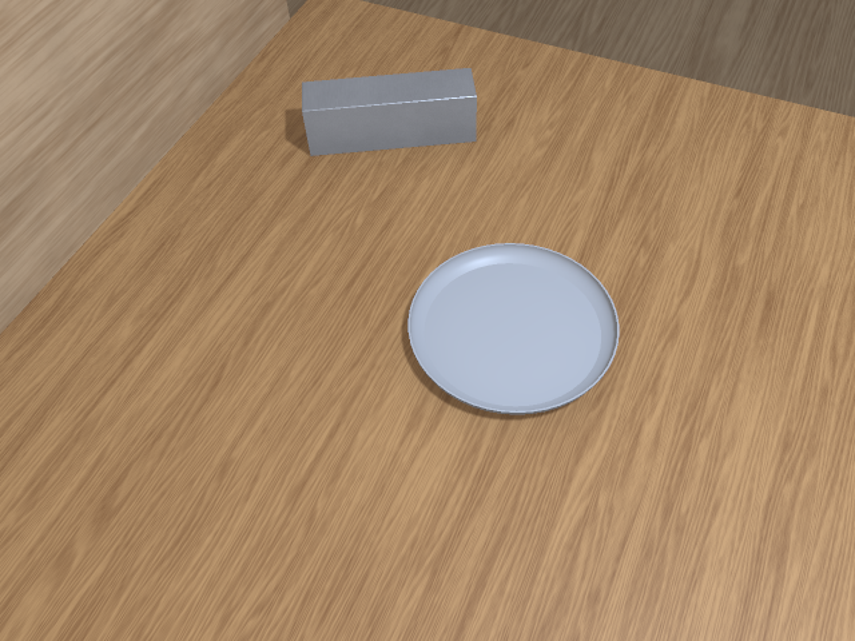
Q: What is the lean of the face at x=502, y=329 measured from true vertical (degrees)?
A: 90°
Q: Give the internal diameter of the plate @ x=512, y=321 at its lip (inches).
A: 7 inches
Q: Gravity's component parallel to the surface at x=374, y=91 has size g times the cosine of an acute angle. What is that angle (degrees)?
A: 90°
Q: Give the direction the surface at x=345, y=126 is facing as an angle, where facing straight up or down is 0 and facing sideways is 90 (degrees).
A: 90°
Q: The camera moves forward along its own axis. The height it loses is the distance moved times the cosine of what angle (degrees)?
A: 37°
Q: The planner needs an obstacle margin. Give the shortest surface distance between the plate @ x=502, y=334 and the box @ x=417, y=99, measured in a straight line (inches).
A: 7 inches
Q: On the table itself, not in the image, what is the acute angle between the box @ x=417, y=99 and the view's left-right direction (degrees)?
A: 5°
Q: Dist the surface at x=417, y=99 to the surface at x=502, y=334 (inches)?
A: 11 inches
